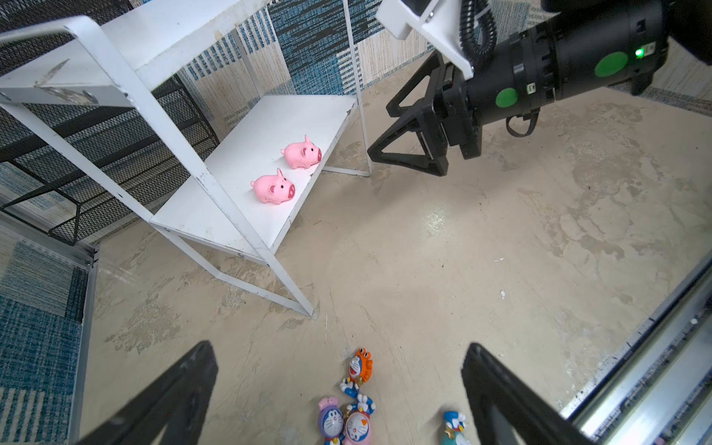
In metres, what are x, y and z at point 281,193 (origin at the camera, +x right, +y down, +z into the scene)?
(-0.069, -0.023, 0.285)

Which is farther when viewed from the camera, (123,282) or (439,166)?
(123,282)

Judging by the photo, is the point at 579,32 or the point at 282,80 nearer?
the point at 579,32

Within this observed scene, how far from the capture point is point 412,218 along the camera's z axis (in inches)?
17.47

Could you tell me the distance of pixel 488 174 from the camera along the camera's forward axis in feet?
1.525

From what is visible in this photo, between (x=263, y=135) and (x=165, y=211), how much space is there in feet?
0.564

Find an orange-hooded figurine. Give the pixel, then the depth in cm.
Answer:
[360, 366], 30.4 cm

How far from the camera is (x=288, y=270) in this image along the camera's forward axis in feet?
1.432

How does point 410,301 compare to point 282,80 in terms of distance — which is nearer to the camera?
point 410,301

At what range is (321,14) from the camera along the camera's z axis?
1.995 feet

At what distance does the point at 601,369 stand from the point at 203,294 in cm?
56.3

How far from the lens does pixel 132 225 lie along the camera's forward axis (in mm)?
603

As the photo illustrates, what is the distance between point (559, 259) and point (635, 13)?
0.297 m

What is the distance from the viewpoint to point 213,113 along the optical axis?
1.977 ft

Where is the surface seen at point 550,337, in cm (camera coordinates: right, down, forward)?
(25.5, 14.0, 30.4)

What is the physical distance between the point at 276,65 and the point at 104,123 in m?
0.381

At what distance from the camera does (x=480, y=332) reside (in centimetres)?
32.2

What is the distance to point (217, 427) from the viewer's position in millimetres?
323
